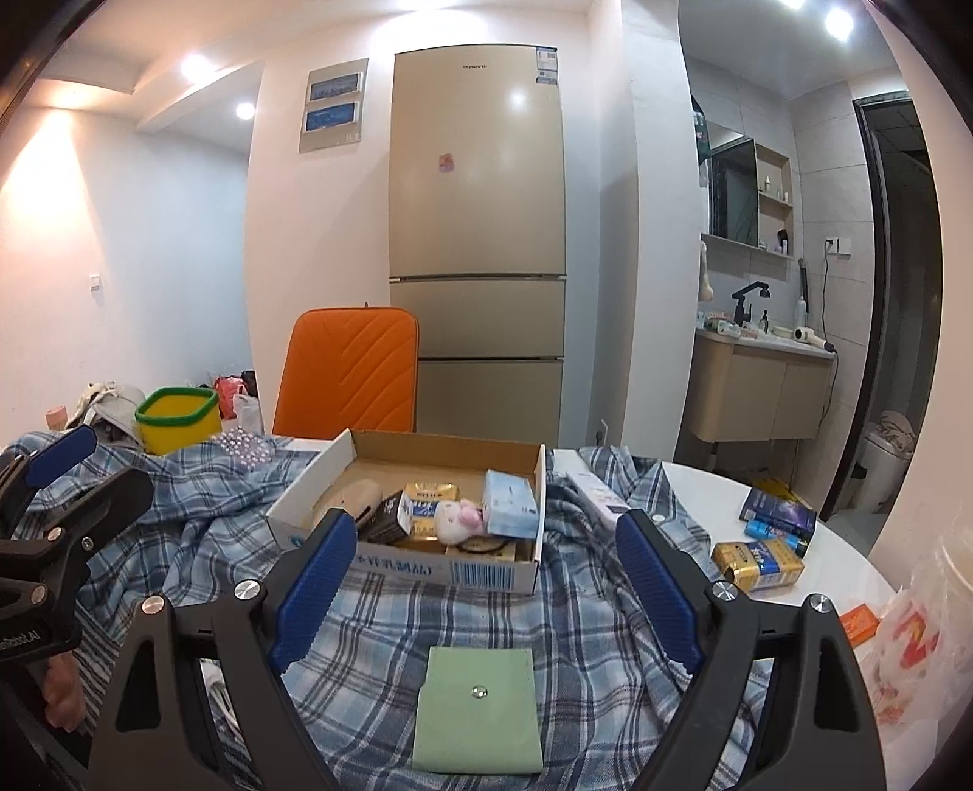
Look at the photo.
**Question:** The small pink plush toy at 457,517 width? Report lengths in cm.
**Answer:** Probably around 3.8cm.

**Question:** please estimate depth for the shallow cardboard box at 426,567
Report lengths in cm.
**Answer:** 27.0cm.

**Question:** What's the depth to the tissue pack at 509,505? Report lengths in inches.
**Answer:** 11.5in from the camera.

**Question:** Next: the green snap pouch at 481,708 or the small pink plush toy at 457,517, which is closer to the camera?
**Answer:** I'd say the green snap pouch.

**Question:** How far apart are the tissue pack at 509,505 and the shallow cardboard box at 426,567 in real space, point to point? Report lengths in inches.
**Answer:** The distance is about 3.3in.

